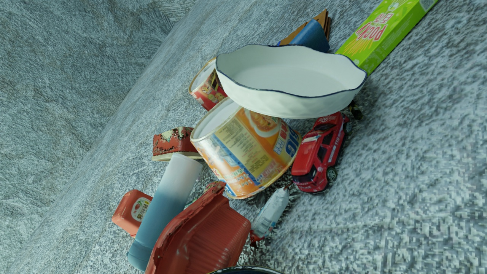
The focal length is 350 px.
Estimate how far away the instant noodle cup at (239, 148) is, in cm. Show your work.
Endpoints: (213, 107), (277, 179)
Physical size ≈ 15.0 cm
Apparent size = √((277 − 213)² + (179 − 107)²) = 96 px
Distance = focal length × physical size / apparent size = 350 × 15.0 / 96 = 54.7 cm
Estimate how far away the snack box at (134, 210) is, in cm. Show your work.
Endpoints: (141, 191), (122, 228)
Physical size ≈ 9.4 cm
Apparent size = √((141 − 122)² + (228 − 191)²) = 42 px
Distance = focal length × physical size / apparent size = 350 × 9.4 / 42 = 78.3 cm
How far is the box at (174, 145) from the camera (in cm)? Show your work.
Endpoints: (151, 157), (202, 157)
Physical size ≈ 11.5 cm
Apparent size = 202 − 151 = 51 px
Distance = focal length × physical size / apparent size = 350 × 11.5 / 51 = 78.9 cm
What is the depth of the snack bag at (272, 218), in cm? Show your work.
Endpoints: (292, 180), (250, 245)
Physical size ≈ 10.3 cm
Apparent size = √((292 − 250)² + (245 − 180)²) = 77 px
Distance = focal length × physical size / apparent size = 350 × 10.3 / 77 = 46.8 cm
